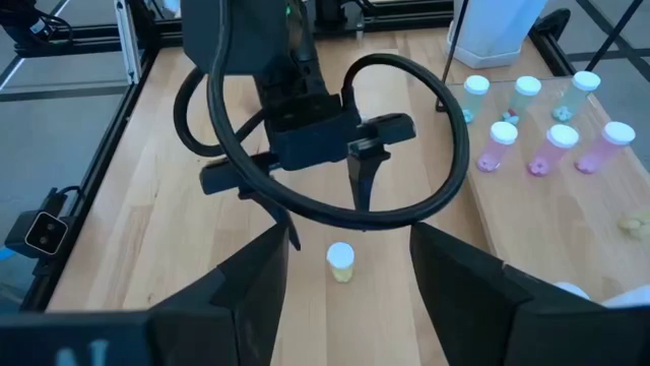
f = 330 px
Is the gripper positioned left of the pink medicine bottle near (616, 136)?
A. No
B. Yes
B.
Which horizontal side of the small whitish cylindrical bottle near (585, 81) does the robot's hand occupy in the photo?
A. left
B. right
A.
Up or down in the image: which way must the small whitish cylindrical bottle near (585, 81) move to reach the pink medicine bottle near (616, 136)?
A. down
B. up
A.
Does a forward move of 70cm take the gripper's fingertips past the small whitish cylindrical bottle near (585, 81)?
A. Yes
B. No
A.
